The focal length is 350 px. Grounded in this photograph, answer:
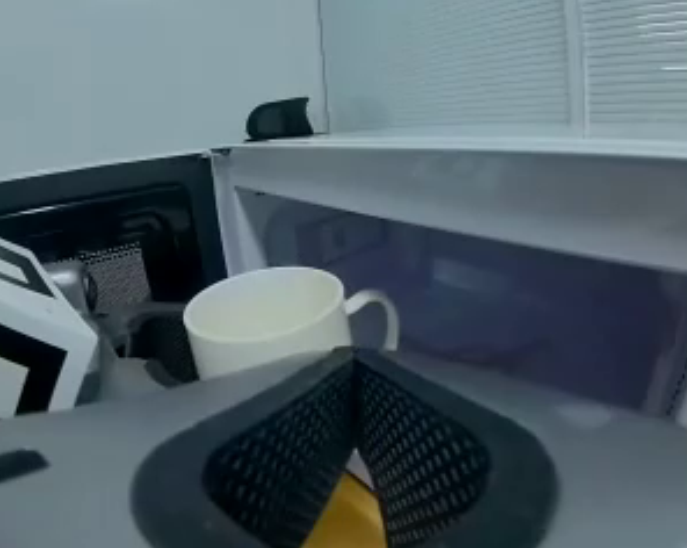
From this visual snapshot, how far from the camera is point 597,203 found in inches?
3.41

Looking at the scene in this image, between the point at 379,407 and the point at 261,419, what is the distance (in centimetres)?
3.9

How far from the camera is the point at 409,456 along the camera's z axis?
3.57 inches

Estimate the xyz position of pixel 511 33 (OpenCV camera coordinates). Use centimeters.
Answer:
(48.8, -66.2, 77.7)

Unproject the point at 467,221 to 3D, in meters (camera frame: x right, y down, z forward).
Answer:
(0.046, -0.018, 0.123)

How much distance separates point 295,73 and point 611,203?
181.9cm

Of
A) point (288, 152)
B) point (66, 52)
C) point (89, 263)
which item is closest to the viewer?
point (288, 152)

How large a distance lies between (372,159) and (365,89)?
1.370 meters

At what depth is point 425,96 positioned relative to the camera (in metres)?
1.100

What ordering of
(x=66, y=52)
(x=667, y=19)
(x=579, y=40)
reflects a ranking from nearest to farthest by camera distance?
(x=667, y=19), (x=579, y=40), (x=66, y=52)

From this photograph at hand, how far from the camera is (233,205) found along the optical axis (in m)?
0.269

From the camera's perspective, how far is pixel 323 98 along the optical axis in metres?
1.526

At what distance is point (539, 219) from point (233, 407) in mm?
102

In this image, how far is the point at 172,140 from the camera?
1400 mm

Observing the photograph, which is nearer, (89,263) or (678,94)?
(89,263)

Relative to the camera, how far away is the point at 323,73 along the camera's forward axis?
1480 millimetres

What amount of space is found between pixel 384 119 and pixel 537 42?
671mm

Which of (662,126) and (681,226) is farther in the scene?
(662,126)

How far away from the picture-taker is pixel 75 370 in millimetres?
85

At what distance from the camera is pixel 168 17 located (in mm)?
1195

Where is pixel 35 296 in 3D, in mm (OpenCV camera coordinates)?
(-93, 12, 90)

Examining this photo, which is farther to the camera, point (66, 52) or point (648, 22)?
point (66, 52)

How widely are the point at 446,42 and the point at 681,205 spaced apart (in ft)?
3.845
